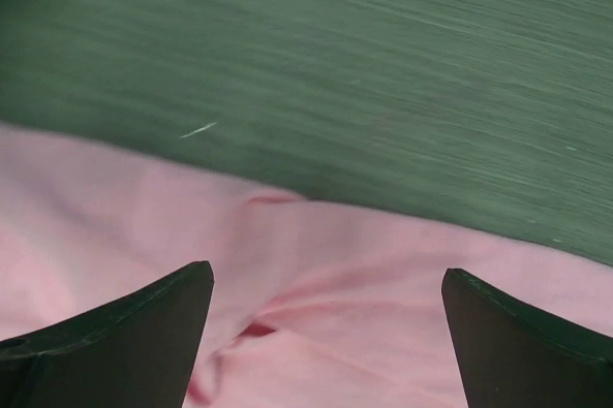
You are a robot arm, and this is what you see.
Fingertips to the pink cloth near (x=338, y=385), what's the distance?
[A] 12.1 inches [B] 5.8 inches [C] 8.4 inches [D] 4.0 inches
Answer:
B
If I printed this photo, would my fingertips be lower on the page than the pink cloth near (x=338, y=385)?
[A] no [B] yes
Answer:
A
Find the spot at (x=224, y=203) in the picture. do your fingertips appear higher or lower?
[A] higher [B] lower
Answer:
B
